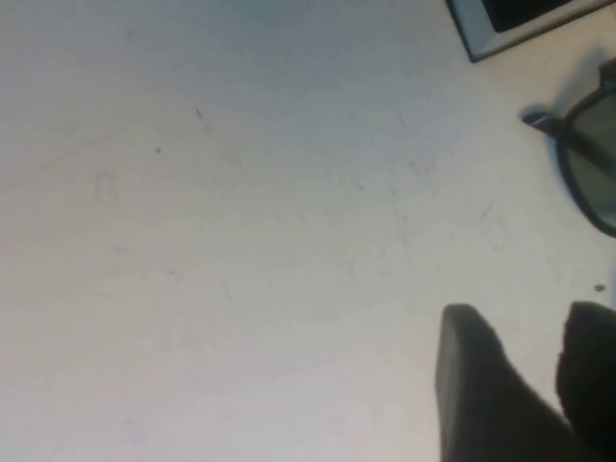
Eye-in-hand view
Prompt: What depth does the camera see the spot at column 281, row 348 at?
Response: About 26.5 cm.

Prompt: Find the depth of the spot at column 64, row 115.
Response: 27.1 cm or so.

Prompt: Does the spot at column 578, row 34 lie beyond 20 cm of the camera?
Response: Yes.

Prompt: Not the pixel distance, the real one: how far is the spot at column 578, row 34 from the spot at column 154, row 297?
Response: Somewhere around 22.3 cm.

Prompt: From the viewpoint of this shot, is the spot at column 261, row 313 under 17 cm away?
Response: No.

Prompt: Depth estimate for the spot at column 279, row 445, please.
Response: Estimated at 26.6 cm.

